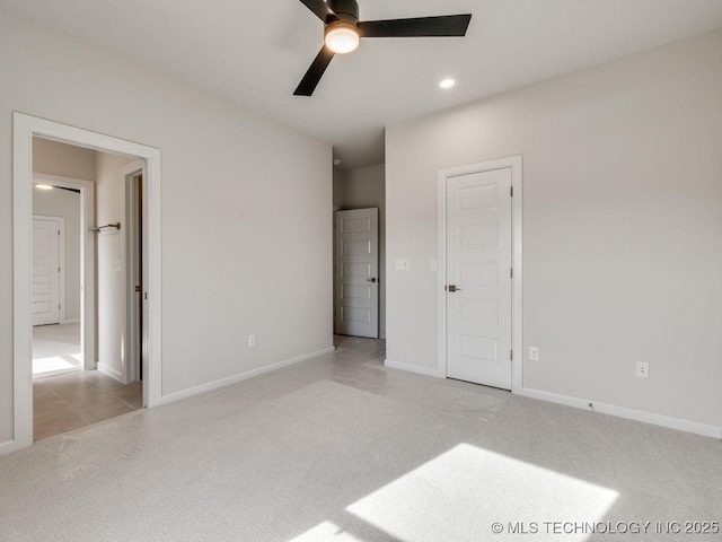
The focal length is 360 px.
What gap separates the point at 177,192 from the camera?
3.09 meters

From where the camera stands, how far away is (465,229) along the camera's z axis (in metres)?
3.57

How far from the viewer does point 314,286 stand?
4.54 m

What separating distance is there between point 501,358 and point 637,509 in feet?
5.54

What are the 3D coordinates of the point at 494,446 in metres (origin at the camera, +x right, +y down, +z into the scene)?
(0.87, 1.15, 2.33)

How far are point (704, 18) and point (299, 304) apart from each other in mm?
4112

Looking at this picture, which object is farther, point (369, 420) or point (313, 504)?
point (369, 420)

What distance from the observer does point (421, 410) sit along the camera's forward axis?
9.51 feet

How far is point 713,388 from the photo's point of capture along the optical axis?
2443 millimetres

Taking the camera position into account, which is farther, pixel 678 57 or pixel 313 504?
pixel 678 57

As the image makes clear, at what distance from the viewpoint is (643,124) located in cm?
267

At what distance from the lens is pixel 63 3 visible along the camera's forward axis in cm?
215

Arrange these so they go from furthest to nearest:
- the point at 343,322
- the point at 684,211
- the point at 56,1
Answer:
the point at 343,322
the point at 684,211
the point at 56,1

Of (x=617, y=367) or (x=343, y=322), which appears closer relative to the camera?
(x=617, y=367)

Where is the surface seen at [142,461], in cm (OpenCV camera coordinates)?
(-131, 114, 214)

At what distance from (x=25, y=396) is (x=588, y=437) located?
3717mm

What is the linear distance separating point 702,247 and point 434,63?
233 cm

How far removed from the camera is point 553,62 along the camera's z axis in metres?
2.80

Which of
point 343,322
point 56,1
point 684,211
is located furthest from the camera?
point 343,322

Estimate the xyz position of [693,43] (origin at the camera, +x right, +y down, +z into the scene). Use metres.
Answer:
(2.32, -1.59, 2.49)

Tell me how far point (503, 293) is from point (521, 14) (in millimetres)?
2147

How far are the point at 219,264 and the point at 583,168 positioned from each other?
330 cm

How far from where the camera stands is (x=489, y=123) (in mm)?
3387
